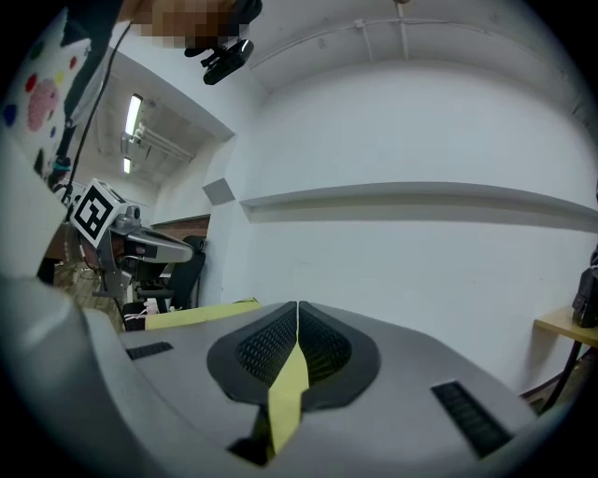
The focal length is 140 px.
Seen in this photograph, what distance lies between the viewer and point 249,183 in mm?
1100

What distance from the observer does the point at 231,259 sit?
109.2 centimetres

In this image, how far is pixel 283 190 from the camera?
90.6 centimetres

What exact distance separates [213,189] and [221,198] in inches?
4.56

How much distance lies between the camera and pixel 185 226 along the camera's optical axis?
2.04m

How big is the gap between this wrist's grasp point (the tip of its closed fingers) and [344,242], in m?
0.77

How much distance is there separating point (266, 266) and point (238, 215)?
1.653 feet

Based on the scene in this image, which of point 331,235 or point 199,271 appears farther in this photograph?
point 199,271

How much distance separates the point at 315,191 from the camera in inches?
32.63

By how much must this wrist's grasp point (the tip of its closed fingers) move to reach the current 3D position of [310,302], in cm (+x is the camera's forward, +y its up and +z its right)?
(74.8, -36.1, 8.1)

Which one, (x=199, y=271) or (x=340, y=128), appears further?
(x=199, y=271)

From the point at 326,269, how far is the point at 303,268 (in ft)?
0.53

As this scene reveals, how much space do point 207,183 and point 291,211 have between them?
854 mm

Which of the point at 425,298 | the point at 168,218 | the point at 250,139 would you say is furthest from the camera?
the point at 168,218

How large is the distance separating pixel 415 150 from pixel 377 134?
0.780 feet

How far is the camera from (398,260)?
65.5 centimetres

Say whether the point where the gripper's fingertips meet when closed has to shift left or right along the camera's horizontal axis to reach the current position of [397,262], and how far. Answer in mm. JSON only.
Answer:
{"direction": "right", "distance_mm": 529}

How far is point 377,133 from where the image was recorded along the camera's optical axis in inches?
26.34

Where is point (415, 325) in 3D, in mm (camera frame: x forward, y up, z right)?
(543, -462, 609)

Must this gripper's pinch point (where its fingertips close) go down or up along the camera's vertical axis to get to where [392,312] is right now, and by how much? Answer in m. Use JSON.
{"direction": "down", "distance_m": 0.346}

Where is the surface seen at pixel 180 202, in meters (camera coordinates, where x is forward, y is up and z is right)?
(2.129, 0.653, -2.187)

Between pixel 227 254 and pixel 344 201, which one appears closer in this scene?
pixel 344 201

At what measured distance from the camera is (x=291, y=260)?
979 millimetres

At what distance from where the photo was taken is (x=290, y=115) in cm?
106.5

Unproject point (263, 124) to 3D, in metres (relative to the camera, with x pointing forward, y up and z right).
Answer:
(1.227, 1.182, -0.367)

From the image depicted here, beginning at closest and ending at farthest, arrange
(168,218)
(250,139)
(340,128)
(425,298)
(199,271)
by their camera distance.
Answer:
1. (425,298)
2. (340,128)
3. (199,271)
4. (250,139)
5. (168,218)

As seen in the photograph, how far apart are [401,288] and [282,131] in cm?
143.8
